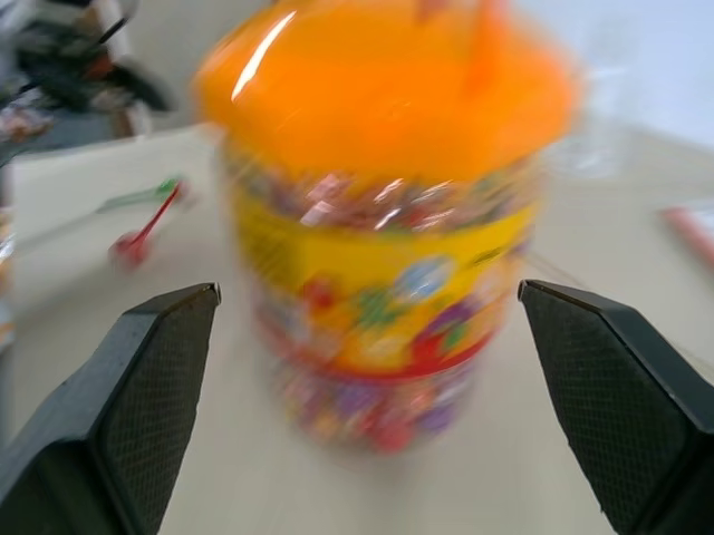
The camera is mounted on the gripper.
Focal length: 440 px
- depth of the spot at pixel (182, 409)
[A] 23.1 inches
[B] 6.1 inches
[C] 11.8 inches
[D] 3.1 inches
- [D] 3.1 inches
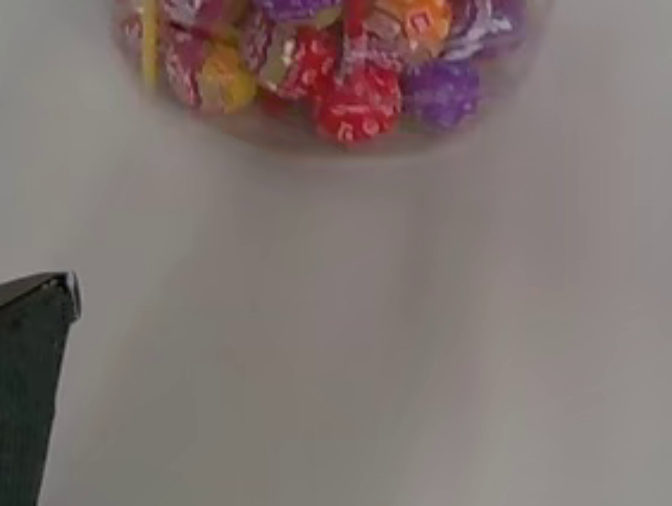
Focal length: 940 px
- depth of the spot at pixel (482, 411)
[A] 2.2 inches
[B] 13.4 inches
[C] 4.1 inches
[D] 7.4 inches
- [D] 7.4 inches
